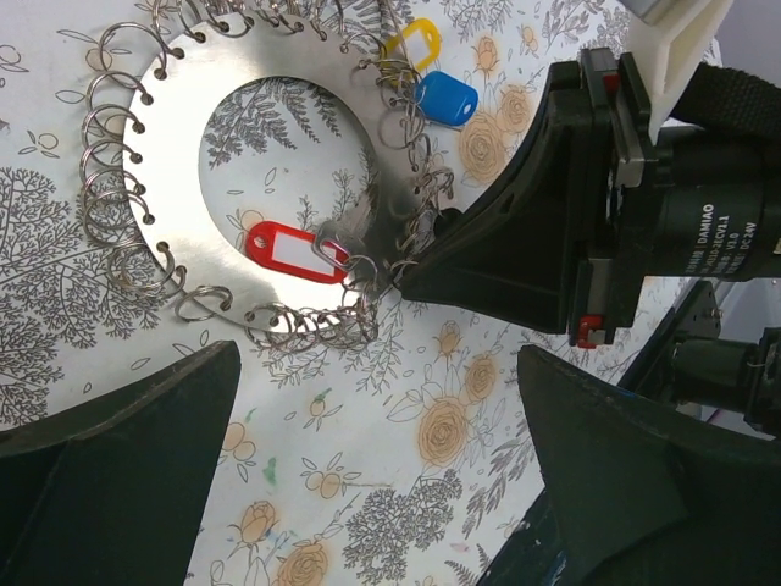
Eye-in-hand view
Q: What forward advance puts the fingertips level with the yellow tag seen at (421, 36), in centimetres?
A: Looks like 19.1 centimetres.
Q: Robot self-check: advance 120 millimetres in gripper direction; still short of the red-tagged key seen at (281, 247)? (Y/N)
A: N.
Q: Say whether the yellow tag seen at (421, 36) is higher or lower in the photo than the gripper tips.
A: In the photo, the yellow tag seen at (421, 36) appears higher than the gripper tips.
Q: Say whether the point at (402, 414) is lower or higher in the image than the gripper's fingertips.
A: In the image, the point at (402, 414) appears lower than the gripper's fingertips.
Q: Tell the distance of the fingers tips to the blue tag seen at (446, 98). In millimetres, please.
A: About 163 millimetres straight-line.
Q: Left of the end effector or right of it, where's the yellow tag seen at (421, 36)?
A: Right.
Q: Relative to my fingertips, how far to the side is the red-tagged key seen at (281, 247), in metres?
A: Roughly 0.044 metres left.
